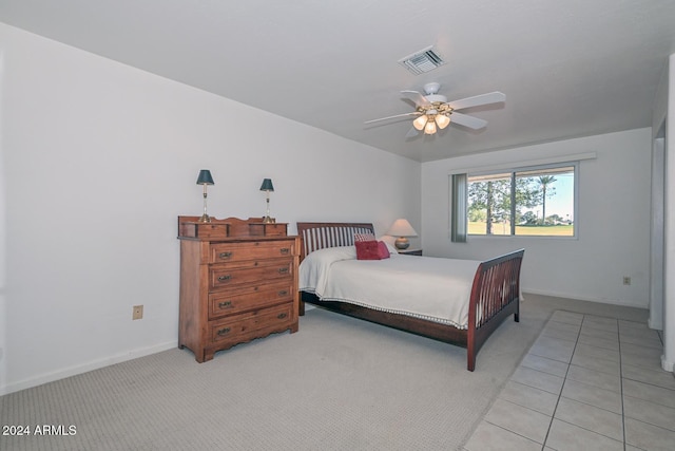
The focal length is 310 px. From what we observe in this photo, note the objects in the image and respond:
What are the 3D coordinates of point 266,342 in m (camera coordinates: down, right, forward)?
(1.18, -0.72, 3.12)

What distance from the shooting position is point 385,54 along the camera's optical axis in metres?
2.47

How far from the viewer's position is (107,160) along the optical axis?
103 inches

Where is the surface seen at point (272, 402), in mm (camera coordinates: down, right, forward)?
(1188, -435, 2074)

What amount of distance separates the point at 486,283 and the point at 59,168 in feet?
11.9

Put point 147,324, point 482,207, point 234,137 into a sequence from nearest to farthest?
point 147,324, point 234,137, point 482,207

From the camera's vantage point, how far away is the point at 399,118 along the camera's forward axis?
13.0ft

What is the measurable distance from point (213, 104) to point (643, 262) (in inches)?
241

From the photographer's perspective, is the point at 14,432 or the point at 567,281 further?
the point at 567,281

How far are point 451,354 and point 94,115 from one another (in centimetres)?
374

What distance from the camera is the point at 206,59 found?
2.60 m

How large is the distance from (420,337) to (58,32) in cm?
405

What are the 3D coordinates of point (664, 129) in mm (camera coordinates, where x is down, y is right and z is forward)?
(-930, 3174, 3000)

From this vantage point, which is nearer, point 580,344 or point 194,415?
point 194,415

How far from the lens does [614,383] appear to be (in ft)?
7.66

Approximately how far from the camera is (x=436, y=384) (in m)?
2.33

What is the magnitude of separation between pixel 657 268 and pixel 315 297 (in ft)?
12.9

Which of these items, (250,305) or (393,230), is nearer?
(250,305)

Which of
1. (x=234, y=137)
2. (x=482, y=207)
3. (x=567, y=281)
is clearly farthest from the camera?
(x=482, y=207)

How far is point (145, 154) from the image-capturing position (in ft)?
9.28

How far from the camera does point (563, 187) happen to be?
5156mm

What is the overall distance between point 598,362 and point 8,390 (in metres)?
4.61

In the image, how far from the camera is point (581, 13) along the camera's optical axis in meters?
1.97
